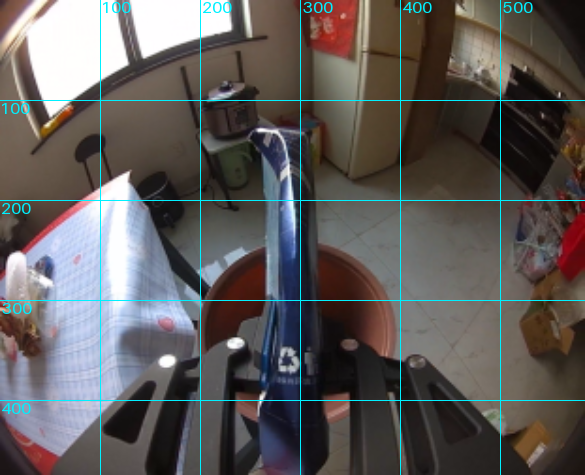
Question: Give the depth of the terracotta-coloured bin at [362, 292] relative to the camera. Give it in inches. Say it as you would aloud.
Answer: Twelve inches.

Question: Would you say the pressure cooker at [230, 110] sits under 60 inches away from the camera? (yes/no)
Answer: Yes.

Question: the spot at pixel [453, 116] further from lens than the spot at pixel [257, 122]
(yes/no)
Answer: Yes.

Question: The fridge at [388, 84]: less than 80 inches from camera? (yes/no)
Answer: Yes.

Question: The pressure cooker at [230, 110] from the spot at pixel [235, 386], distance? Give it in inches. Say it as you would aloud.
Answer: Forty-three inches.

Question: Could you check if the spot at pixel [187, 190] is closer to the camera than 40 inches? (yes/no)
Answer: No.

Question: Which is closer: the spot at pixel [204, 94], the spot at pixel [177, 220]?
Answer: The spot at pixel [204, 94].

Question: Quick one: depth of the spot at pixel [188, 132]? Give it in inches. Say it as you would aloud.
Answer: Forty-seven inches.

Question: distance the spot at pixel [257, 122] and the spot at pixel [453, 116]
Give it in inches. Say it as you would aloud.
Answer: Eighty-nine inches.

